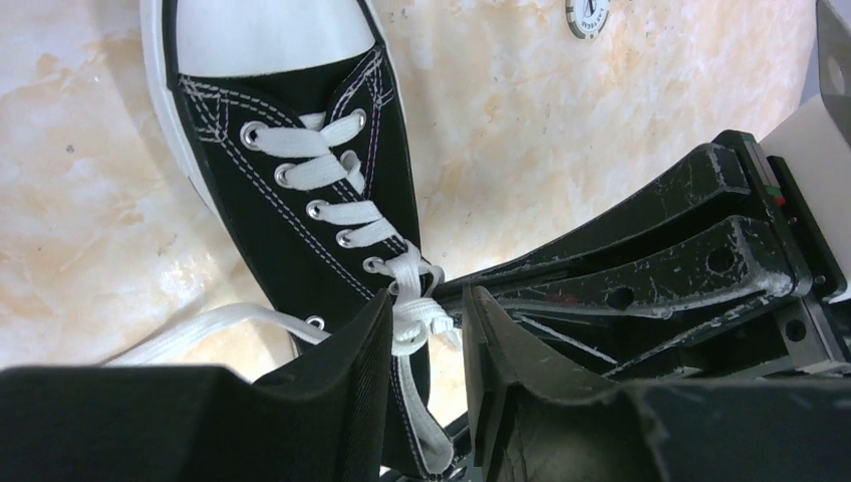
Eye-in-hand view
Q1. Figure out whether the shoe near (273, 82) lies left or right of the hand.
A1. Left.

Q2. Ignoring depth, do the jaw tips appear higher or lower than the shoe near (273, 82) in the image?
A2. The jaw tips are lower in the image.

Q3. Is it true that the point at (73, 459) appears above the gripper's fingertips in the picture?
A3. No.

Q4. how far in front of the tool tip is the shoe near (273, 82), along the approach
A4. 1.9 inches from the fingertips.

